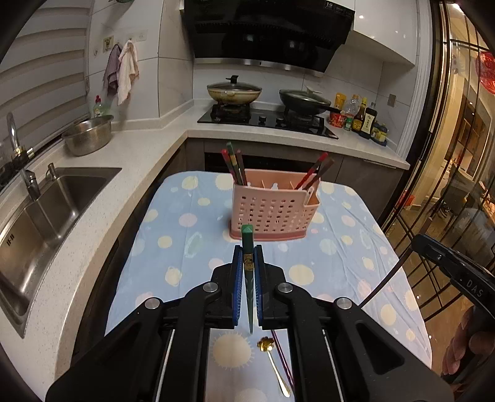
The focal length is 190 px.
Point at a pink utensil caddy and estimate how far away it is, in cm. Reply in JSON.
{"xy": [279, 214], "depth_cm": 37.3}
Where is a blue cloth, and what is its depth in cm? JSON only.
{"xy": [344, 256], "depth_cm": 40.0}
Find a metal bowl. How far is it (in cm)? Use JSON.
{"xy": [100, 127], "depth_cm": 56.4}
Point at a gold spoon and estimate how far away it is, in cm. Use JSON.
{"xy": [265, 344], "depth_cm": 23.8}
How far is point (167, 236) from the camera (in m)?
0.393
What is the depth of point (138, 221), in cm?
46.3
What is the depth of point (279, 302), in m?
0.072
